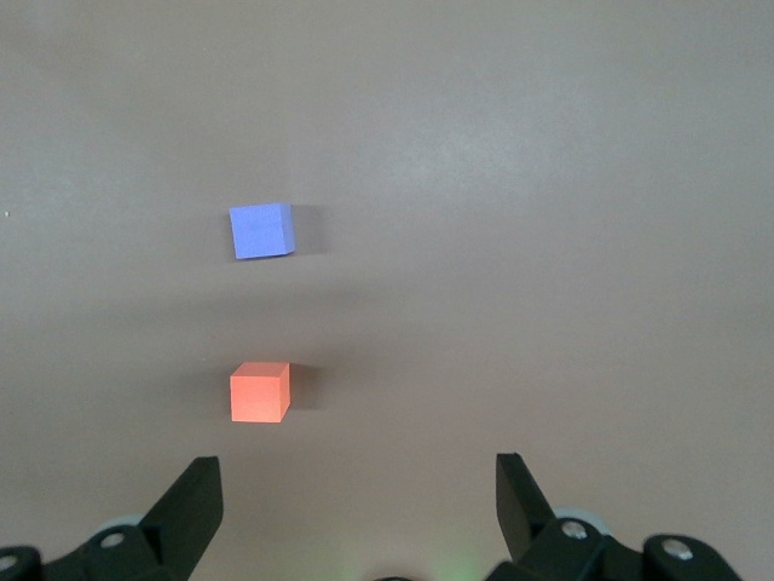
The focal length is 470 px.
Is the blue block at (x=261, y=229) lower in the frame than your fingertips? no
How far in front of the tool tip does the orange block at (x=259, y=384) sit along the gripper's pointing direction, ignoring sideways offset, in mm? 408
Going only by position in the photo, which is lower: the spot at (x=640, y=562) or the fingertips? the spot at (x=640, y=562)
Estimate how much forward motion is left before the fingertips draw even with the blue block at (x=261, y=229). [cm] 39.6
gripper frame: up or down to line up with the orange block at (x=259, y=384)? down
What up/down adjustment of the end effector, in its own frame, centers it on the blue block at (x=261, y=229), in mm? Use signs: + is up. 88
